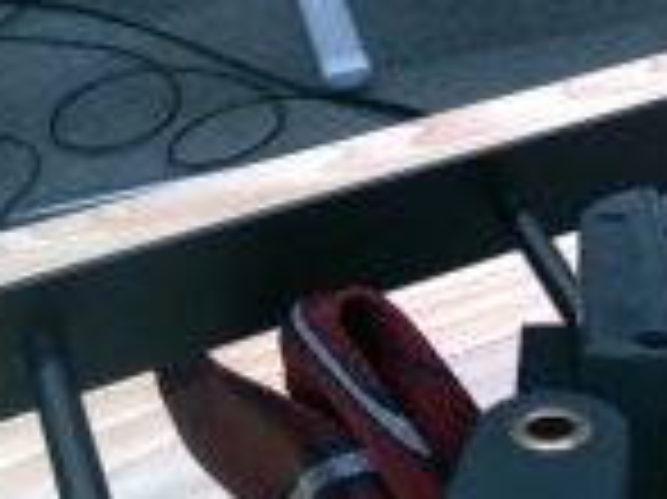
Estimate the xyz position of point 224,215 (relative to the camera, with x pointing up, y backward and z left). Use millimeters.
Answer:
(14, -418, 41)

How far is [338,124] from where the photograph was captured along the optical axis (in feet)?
4.675

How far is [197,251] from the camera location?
0.441 ft

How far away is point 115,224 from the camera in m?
0.423

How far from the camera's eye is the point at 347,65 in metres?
1.443

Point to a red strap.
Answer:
[369, 396]

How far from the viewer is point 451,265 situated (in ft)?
0.500

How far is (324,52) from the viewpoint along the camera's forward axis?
1.472 m

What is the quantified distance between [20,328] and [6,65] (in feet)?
5.108

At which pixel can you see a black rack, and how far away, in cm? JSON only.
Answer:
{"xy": [356, 242], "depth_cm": 13.9}

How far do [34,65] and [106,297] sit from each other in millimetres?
1541

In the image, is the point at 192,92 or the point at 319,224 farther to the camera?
the point at 192,92

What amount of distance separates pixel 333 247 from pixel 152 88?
1434 mm

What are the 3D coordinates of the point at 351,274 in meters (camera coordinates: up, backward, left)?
(-0.003, -0.137, -0.003)

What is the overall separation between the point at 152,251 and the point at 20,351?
21 mm

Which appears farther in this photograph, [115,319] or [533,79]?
[533,79]

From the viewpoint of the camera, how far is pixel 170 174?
1.402 meters

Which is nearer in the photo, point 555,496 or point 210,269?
point 555,496

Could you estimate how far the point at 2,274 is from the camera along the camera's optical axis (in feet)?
1.357
